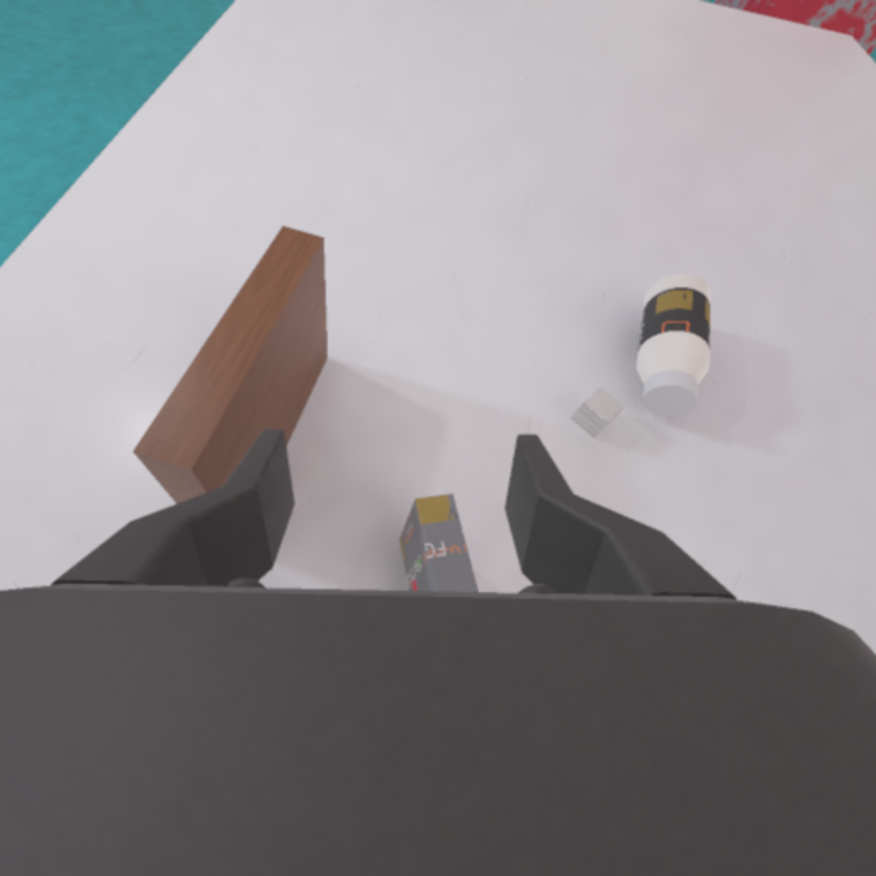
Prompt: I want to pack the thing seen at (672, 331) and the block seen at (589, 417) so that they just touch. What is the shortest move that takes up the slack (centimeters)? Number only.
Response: 1.9

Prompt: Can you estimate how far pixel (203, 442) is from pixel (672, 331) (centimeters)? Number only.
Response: 28.8

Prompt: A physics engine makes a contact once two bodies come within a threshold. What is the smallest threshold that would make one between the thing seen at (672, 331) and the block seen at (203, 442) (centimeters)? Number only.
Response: 20.5

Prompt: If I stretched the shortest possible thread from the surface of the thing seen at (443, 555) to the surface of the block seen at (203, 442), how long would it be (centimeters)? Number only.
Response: 7.7

